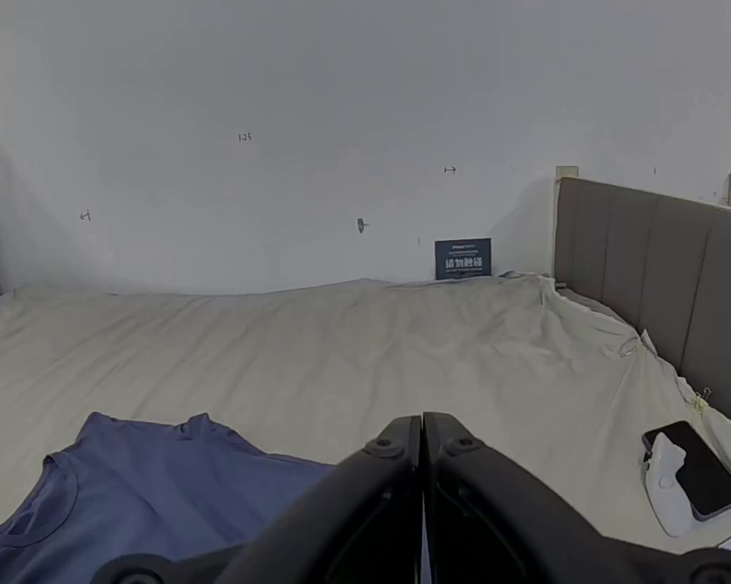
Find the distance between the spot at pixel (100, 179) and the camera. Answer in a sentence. The spot at pixel (100, 179) sits 118.0 centimetres from the camera.
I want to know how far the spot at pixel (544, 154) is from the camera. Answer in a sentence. The distance from the camera to the spot at pixel (544, 154) comes out to 111.0 centimetres.
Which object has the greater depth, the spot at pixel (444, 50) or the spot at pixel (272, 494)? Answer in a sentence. Between the spot at pixel (444, 50) and the spot at pixel (272, 494), the one lying at greater depth is the spot at pixel (444, 50).
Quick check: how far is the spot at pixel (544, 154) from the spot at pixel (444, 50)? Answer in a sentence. The distance of the spot at pixel (544, 154) from the spot at pixel (444, 50) is about 44.1 centimetres.
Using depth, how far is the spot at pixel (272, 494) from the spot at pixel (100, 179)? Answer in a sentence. The 3D distance between the spot at pixel (272, 494) and the spot at pixel (100, 179) comes to 122.3 centimetres.
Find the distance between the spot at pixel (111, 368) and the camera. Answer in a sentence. The depth of the spot at pixel (111, 368) is 75.7 centimetres.
